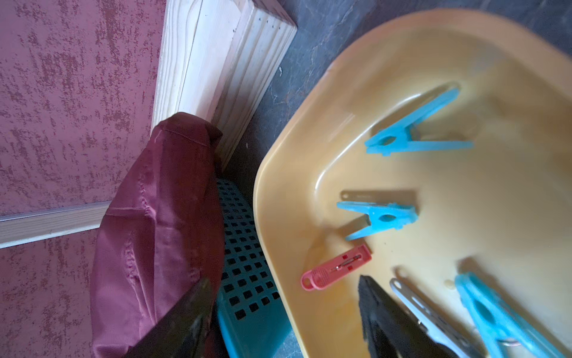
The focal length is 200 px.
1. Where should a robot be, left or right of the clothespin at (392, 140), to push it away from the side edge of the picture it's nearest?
right
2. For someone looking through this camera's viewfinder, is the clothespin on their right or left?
right
